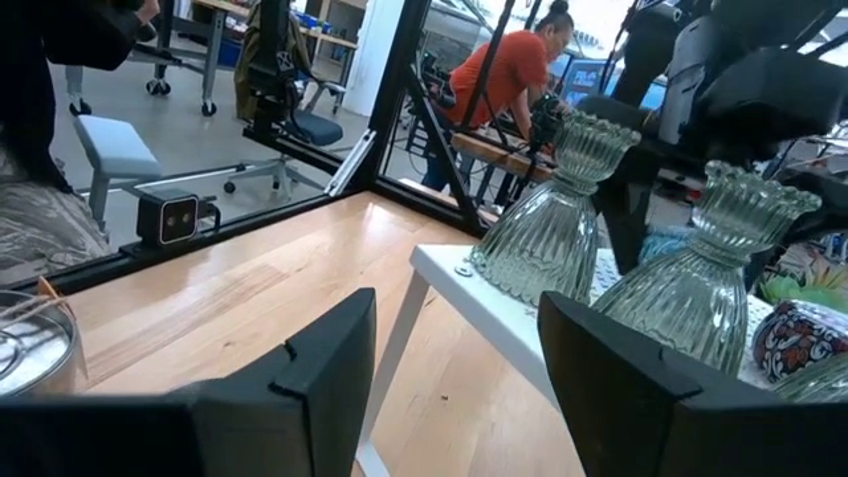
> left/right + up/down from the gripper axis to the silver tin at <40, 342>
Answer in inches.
You'd move 6.6in to the left and 1.8in down.
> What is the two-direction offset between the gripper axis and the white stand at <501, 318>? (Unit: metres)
It's 0.023m to the right and 0.041m down.
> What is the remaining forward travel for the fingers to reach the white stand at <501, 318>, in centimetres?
Still 6.3cm.
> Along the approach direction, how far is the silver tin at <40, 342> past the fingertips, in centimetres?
5.3cm ahead.
